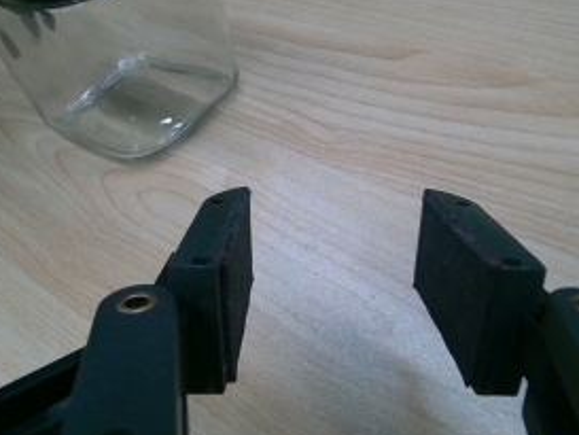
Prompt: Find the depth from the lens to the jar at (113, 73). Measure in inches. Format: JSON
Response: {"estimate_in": 6.5}

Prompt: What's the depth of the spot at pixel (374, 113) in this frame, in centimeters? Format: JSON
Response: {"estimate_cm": 18.5}

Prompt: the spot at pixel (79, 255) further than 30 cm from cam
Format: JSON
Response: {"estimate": false}

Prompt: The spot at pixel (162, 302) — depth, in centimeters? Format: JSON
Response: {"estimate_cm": 7.0}

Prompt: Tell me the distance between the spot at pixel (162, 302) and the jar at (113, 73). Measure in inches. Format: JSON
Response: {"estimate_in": 4.8}

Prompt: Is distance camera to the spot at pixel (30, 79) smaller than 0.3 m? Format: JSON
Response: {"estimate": true}

